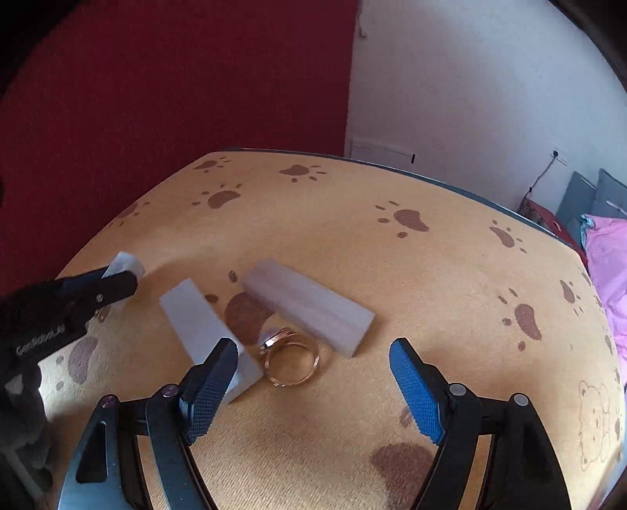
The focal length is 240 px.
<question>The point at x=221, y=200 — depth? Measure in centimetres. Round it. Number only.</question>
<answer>27</answer>
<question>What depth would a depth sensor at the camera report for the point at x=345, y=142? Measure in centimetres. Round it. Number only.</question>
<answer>137</answer>
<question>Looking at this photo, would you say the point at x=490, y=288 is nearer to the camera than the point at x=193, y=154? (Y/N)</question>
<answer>Y.</answer>
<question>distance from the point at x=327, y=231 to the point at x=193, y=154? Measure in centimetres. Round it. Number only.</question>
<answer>34</answer>
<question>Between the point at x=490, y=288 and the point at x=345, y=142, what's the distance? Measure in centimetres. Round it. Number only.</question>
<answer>147</answer>
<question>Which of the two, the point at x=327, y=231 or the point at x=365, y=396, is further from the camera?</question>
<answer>point at x=327, y=231</answer>
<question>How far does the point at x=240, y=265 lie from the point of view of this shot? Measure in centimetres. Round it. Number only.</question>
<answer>20</answer>
